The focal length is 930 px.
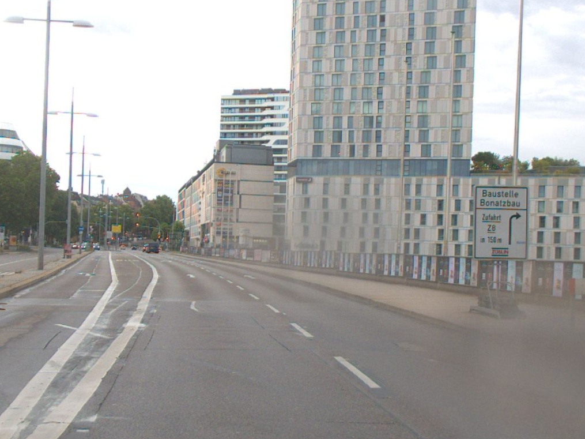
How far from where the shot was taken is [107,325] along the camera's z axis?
17262 mm

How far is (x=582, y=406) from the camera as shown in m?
9.25

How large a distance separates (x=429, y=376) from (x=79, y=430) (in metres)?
5.08

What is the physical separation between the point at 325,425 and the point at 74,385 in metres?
3.28

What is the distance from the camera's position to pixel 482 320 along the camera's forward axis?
1930cm

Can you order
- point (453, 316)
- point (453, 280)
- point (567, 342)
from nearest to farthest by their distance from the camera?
point (567, 342)
point (453, 316)
point (453, 280)

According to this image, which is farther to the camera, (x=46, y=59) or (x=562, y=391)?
(x=46, y=59)

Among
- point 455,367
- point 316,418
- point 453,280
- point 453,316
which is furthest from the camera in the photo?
point 453,280

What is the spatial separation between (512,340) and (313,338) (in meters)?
3.32

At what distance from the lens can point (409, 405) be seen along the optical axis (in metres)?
9.21

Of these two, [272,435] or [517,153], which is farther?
[517,153]

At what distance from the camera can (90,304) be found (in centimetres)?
2298

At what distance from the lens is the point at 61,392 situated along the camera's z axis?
30.8 ft

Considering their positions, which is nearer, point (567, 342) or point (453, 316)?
point (567, 342)

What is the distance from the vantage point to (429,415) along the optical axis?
8.51 meters

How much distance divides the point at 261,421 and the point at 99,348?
6.12 metres

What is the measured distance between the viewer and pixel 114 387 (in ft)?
32.7

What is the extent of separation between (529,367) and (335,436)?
5.37 meters

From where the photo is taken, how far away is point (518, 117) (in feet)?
94.5

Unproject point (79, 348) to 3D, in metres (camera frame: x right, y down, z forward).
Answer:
(-3.20, 1.84, 13.76)

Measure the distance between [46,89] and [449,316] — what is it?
33.4 meters

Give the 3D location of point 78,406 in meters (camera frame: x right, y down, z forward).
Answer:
(-2.03, 1.69, 8.65)

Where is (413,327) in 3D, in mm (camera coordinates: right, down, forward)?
(2376, 2024, 18424)
